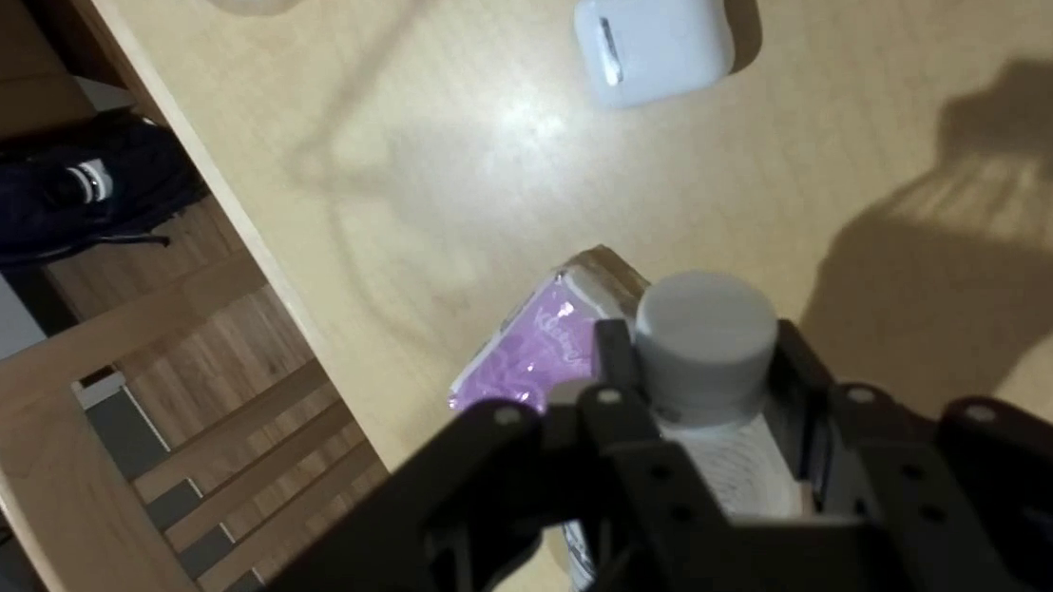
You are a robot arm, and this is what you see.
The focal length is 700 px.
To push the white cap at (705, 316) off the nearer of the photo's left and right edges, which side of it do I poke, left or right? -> Left
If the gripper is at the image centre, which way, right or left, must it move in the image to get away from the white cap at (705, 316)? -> Left
